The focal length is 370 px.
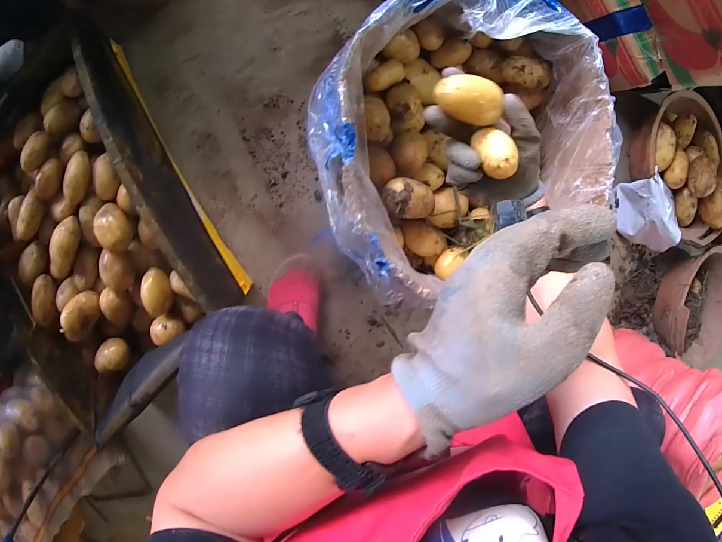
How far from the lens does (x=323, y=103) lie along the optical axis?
49.0 cm

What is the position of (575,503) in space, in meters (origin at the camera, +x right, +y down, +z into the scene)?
(0.123, 0.149, 0.167)

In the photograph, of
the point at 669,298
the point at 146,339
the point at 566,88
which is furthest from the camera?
the point at 669,298

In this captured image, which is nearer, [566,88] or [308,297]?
[566,88]

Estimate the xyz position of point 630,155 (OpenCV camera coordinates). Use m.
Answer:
(0.645, -0.299, 0.694)

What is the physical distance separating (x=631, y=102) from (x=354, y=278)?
2.556ft

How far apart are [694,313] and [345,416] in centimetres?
109.6

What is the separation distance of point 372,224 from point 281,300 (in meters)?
0.294

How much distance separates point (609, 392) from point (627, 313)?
709mm

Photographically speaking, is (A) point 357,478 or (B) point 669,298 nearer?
(A) point 357,478

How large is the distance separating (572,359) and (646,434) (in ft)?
0.573

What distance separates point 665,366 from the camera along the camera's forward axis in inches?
24.60

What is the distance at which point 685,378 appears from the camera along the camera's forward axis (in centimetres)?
54.7

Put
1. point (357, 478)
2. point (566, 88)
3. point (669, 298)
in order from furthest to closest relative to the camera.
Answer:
1. point (669, 298)
2. point (566, 88)
3. point (357, 478)

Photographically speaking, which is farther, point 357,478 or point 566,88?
point 566,88

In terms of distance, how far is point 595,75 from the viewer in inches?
16.08

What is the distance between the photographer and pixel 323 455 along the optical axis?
7.50 inches

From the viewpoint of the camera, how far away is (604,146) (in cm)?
43.9

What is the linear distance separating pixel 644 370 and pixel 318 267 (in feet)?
2.459

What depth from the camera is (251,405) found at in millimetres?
241

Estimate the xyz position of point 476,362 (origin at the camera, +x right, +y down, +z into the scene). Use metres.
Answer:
(0.052, 0.043, 0.160)

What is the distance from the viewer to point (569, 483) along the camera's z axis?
0.582ft

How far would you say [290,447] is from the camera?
19.6 cm
